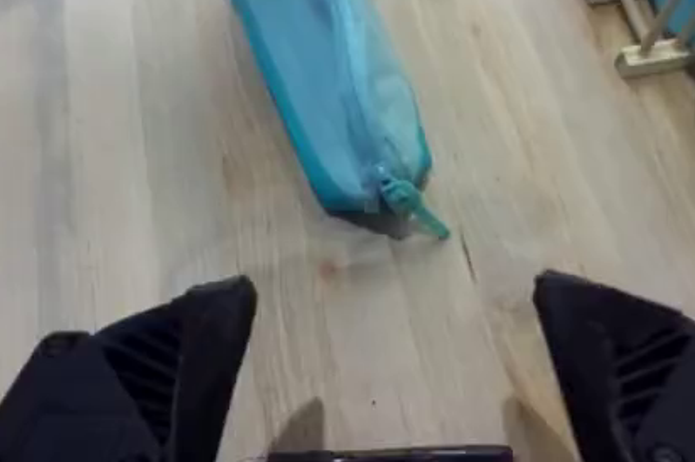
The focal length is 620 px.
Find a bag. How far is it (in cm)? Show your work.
Position in the image: (311, 21)
Endpoints: (282, 119), (400, 69)
Size in the image = √((400 − 282)² + (119 − 69)²) = 128 px
True size ≈ 8.2 cm
Distance from the camera = focal length × true size ÷ size in the image = 620 × 8.2 ÷ 128 = 39.7 cm
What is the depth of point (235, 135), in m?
0.404
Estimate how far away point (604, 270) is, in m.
0.374
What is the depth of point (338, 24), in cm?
34.1
